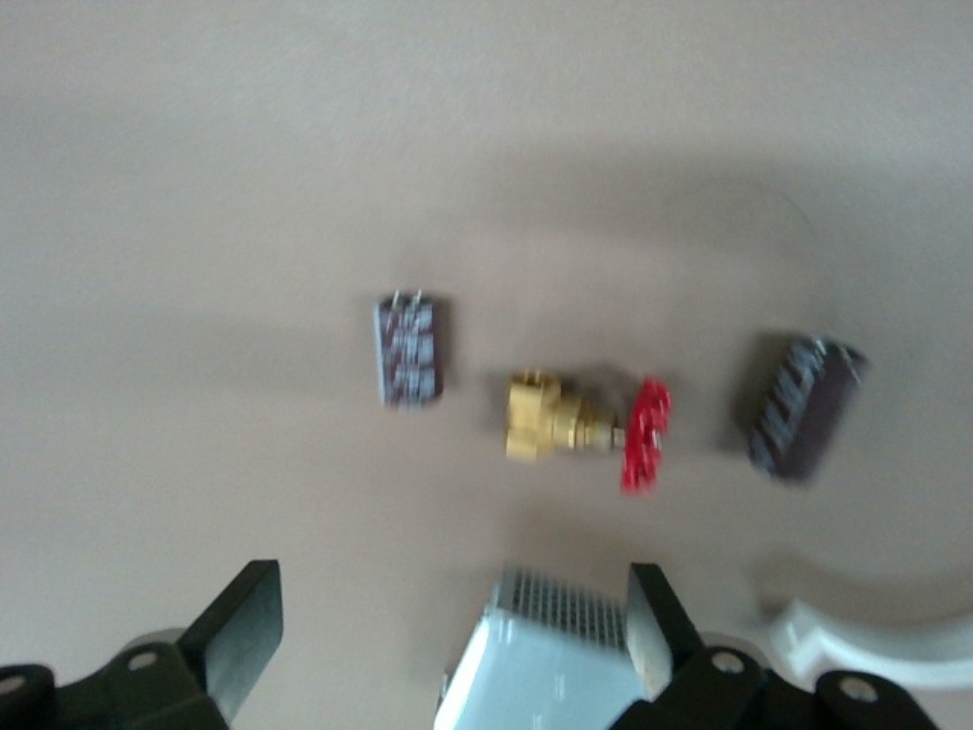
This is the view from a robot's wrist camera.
- lateral move to align with the dark cylindrical capacitor at [818, 376]: Right 14.7 centimetres
- fingertip plane to the dark cylindrical capacitor at [818, 376]: 8.6 centimetres
